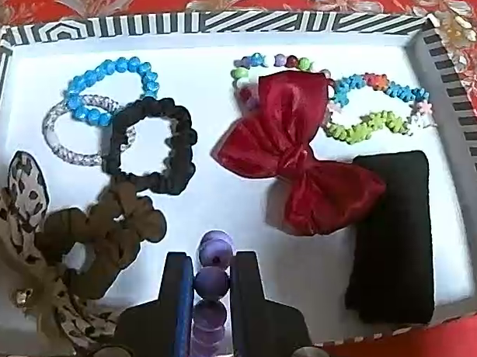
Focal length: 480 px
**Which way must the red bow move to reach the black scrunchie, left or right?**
left

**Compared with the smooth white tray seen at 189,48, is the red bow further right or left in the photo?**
right

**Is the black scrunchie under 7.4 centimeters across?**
yes

